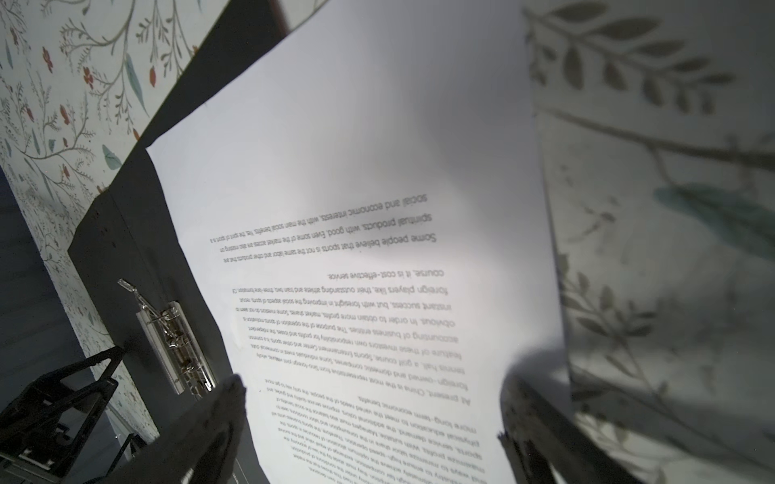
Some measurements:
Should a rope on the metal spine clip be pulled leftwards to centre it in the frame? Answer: No
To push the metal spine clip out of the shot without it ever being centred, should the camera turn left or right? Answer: Right
